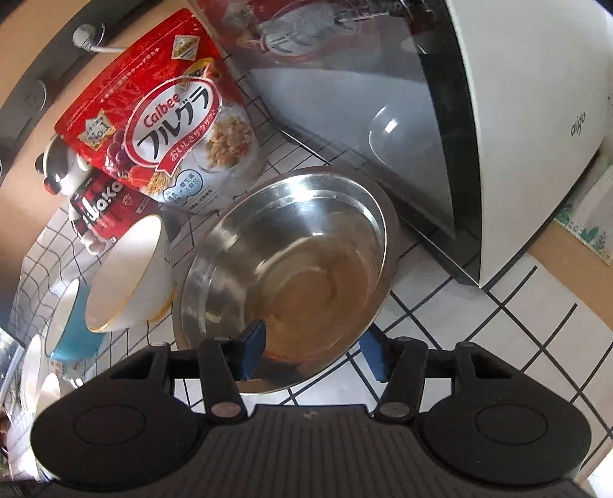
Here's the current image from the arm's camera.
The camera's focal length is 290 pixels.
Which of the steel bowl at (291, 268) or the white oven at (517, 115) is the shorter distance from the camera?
white oven
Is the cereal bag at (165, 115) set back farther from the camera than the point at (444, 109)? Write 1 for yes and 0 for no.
1
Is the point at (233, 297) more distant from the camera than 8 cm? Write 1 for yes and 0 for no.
1
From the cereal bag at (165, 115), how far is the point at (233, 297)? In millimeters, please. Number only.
259
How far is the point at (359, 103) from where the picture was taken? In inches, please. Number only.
5.5
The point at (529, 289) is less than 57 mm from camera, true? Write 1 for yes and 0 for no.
0
